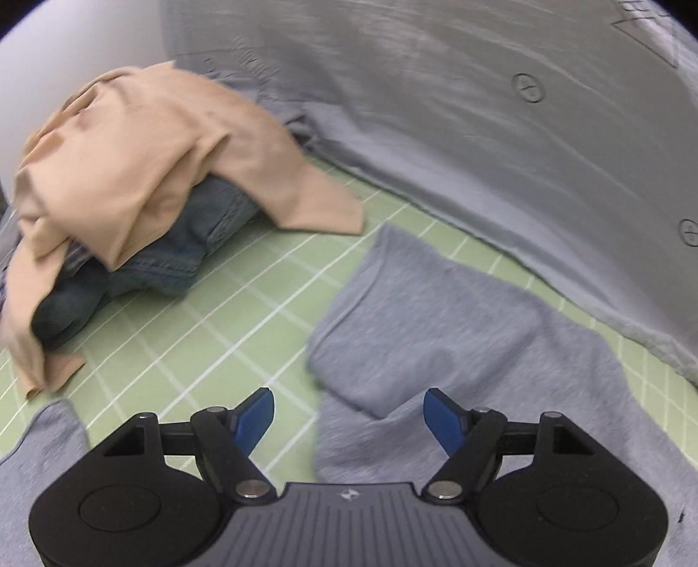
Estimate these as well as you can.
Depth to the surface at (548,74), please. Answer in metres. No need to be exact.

0.16 m

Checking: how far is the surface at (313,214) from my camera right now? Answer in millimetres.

292 mm

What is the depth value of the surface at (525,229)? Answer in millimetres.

272 mm

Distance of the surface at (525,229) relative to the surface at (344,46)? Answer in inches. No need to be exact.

11 in

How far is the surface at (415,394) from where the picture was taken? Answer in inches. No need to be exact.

8 in

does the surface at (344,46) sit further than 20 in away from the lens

nope

